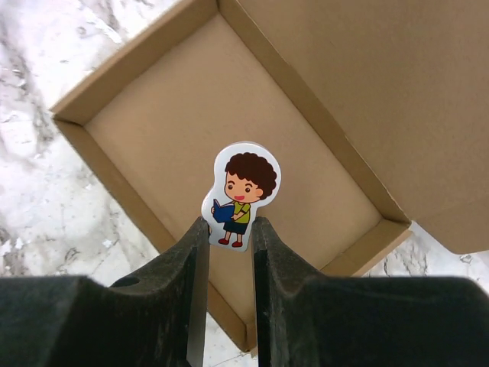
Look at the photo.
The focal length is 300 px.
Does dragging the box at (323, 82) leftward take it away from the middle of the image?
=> no
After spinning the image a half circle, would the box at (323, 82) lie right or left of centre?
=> left
